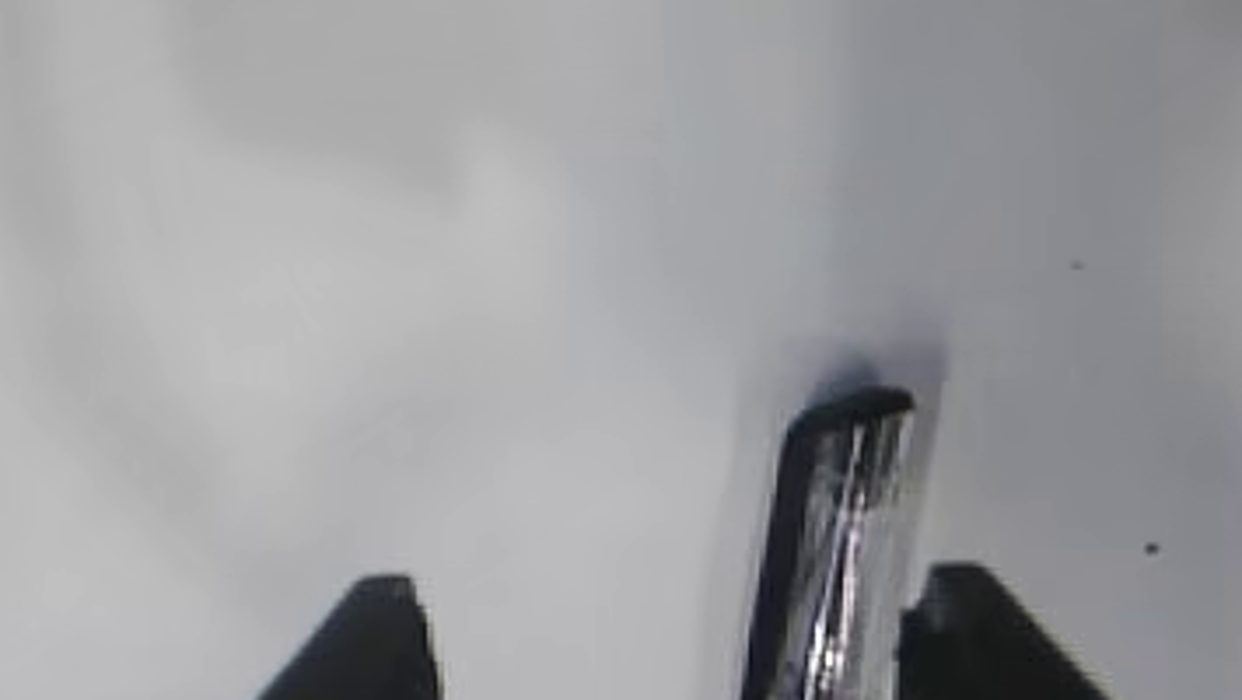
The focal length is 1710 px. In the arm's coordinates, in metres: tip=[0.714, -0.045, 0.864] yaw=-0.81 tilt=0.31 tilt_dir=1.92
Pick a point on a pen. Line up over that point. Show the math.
Pen: at (830, 533)
Where the gripper would land: (810, 330)
Offset right in the image ≈ 0.004 m
Offset up in the image ≈ -0.019 m
Image right, in the arm's axes = (cos(yaw), sin(yaw)) = (cos(-0.81), sin(-0.81)) = (0.689, -0.724)
Image up, in the arm's axes = (-sin(yaw), cos(yaw)) = (0.724, 0.689)
Move = offset right × image right + offset up × image up = 0.004 × (0.689, -0.724) + (-0.019) × (0.724, 0.689) = (-0.011, -0.016) m
New position = tip + move = (0.714, -0.045) + (-0.011, -0.016) = (0.703, -0.061) m
Distance to move = √((-0.011)² + (-0.016)²) = 0.019 m
Already lined up (within 0.02 m)? 0.019 < 0.02, so yes
